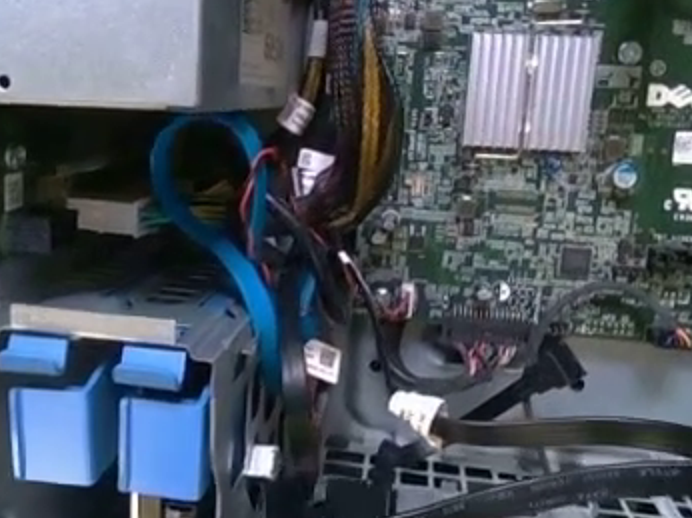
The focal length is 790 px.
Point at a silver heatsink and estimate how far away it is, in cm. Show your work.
Pixel: (533, 81)
Edges: (469, 89), (593, 93)
Size in pixels = √((593 - 469)² + (93 - 89)²) = 124 px
Physical size ≈ 4.3 cm
Depth = focal length · physical size / size in pixels = 790 · 4.3 / 124 = 27.4 cm
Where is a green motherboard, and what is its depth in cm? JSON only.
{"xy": [665, 159], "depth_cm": 28.6}
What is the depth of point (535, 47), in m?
0.280
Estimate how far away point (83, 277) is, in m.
0.236
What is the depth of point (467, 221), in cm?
30.4
